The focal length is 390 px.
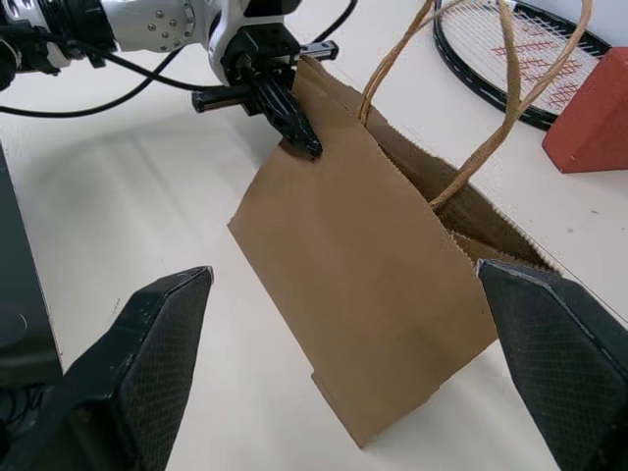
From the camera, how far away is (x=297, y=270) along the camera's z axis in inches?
10.72

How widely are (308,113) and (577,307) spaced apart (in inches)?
8.24

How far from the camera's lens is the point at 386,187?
0.20 metres

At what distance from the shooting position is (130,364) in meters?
0.06

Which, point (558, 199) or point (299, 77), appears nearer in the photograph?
point (299, 77)

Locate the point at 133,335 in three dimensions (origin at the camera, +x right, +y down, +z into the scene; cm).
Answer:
(-3.0, 1.7, 6.5)

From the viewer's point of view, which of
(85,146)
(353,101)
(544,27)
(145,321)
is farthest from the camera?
(544,27)

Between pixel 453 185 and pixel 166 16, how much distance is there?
0.25m

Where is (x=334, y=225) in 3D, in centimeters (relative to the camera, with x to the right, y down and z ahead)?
(1.5, -0.6, 24.1)

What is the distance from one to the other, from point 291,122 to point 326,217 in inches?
2.58

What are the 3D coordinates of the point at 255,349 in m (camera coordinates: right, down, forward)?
(-0.038, 0.082, 0.277)

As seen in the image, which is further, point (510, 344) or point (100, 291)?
point (100, 291)

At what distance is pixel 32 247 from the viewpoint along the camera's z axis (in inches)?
12.02

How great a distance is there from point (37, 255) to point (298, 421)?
0.783 feet

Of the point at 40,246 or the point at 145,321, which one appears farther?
the point at 40,246

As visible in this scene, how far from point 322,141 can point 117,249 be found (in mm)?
191

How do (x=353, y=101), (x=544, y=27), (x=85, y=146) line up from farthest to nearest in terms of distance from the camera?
(x=544, y=27) → (x=85, y=146) → (x=353, y=101)

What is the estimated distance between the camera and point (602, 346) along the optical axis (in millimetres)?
61

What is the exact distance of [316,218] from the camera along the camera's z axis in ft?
0.83

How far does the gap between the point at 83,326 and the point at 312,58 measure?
0.24m

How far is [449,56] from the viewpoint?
0.50 metres

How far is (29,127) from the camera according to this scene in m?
0.37

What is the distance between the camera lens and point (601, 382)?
0.199 feet
